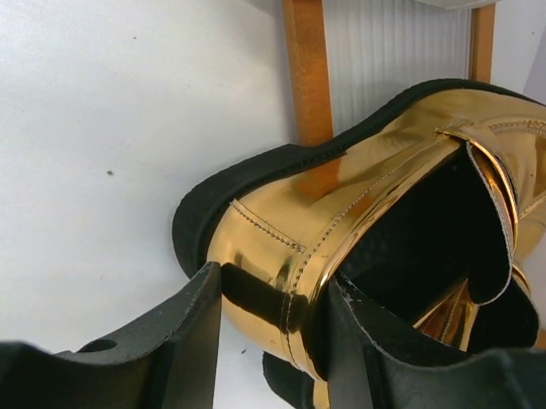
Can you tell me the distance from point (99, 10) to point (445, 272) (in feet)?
0.649

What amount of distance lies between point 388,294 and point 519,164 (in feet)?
0.325

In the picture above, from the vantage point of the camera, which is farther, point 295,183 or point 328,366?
point 295,183

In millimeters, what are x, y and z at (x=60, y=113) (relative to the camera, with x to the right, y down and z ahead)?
(-89, -38, 165)

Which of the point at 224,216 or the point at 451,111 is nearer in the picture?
the point at 224,216

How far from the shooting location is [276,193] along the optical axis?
0.166 m

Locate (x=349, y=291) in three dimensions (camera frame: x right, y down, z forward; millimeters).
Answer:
(21, 24, 108)

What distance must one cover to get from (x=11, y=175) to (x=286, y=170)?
11.5 centimetres

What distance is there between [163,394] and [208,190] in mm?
131

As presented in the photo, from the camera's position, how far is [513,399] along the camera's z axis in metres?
0.032

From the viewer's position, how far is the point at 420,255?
0.655 feet

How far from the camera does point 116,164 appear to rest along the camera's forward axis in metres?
0.182

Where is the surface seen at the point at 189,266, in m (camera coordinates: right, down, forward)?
(-0.039, 0.029, 0.185)

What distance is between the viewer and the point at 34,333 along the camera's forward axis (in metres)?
0.179

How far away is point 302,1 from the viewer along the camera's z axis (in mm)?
192

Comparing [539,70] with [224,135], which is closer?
[224,135]

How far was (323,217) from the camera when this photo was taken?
0.473ft

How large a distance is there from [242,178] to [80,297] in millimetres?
96

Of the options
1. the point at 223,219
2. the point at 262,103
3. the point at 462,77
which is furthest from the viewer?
the point at 462,77

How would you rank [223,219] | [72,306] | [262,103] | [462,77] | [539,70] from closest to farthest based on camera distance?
1. [223,219]
2. [72,306]
3. [262,103]
4. [462,77]
5. [539,70]

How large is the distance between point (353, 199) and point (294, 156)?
0.193ft

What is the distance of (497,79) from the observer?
13.58 inches

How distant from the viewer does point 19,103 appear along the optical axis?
0.513 feet
